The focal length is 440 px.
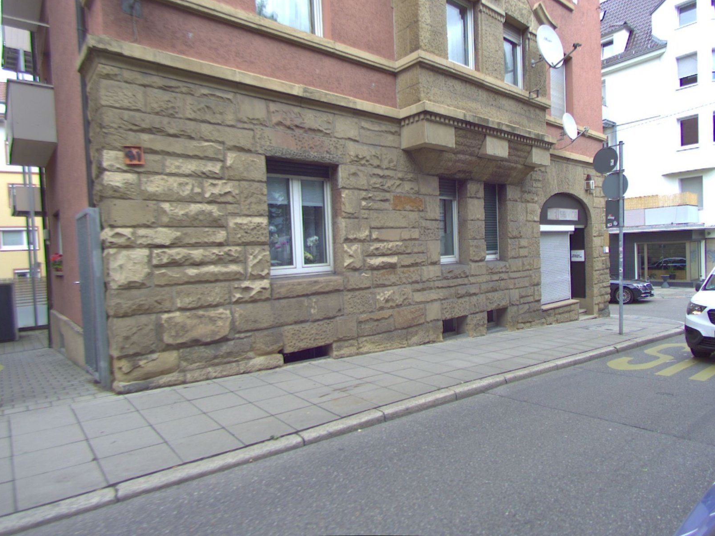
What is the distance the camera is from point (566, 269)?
12370mm

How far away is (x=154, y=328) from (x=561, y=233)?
35.1 ft

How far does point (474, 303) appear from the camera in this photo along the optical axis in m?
9.33

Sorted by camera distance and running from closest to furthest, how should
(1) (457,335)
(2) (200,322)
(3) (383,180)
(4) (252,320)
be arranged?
(2) (200,322) → (4) (252,320) → (3) (383,180) → (1) (457,335)

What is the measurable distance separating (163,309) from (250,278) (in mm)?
1168

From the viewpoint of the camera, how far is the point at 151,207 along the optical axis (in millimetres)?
5403

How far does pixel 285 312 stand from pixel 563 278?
29.4 feet

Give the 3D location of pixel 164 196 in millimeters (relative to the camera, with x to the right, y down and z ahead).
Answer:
(-2332, -843, 5459)

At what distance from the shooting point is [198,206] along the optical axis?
5.72m

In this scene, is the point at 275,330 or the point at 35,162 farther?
the point at 35,162

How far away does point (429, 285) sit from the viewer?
8.44 meters

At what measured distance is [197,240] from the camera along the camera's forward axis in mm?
5727

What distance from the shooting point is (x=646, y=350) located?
27.3ft

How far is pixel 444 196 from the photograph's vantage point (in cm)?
922

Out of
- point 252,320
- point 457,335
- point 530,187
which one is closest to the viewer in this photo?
point 252,320

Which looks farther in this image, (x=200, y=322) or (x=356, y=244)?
(x=356, y=244)

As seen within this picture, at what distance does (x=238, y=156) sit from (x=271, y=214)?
53.2 inches

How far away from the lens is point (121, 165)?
5.17 m

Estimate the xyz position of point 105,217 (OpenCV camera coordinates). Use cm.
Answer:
(-287, -56, 515)

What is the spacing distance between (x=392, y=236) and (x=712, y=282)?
592cm

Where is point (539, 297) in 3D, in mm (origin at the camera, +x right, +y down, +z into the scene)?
(4575, 710, 10965)

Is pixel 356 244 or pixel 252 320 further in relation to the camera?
pixel 356 244

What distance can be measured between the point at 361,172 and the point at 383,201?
2.17ft
